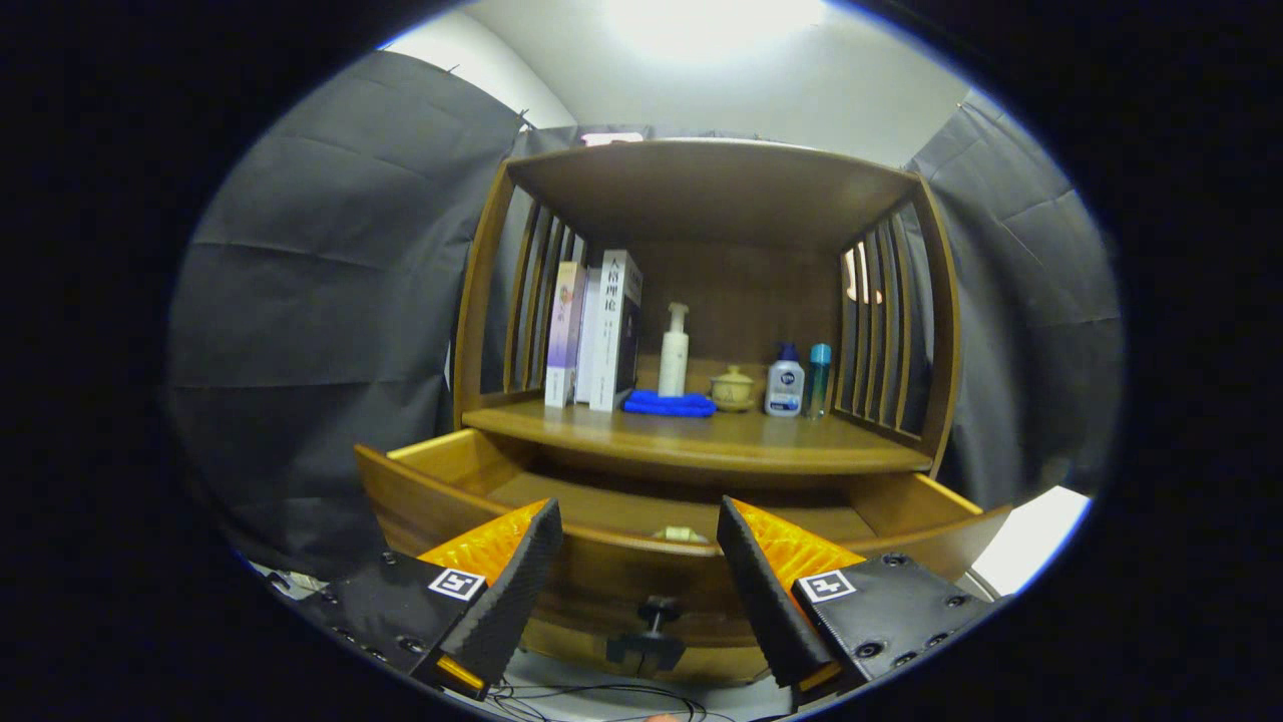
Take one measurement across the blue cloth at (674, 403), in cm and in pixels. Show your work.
Physical size ~ 13.1 cm
Edges: (626, 400), (715, 407)
Apparent size = sqrt((715 - 626)**2 + (407 - 400)**2) = 89 px
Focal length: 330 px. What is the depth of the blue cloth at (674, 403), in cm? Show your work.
Depth = focal length * physical size / apparent size = 330 * 13.1 / 89 = 48.6 cm
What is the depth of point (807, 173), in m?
0.30
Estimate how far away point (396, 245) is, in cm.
64.8
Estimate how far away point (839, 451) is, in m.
0.30
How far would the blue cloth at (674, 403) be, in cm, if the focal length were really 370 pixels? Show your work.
Depth = focal length * physical size / apparent size = 370 * 13.1 / 89 = 54.5 cm
